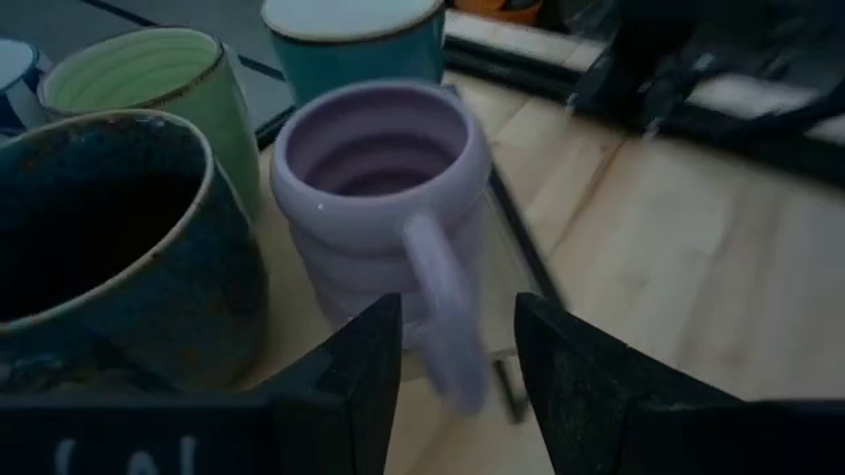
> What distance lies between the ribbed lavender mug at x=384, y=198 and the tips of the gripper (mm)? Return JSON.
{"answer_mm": 53}
